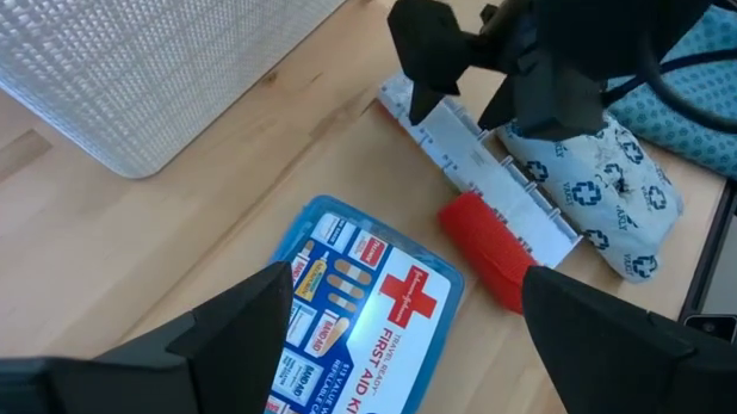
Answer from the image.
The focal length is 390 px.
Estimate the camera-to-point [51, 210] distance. 281 millimetres
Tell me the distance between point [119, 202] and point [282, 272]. 258 millimetres
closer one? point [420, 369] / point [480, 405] point [420, 369]
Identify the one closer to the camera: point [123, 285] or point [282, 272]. point [282, 272]
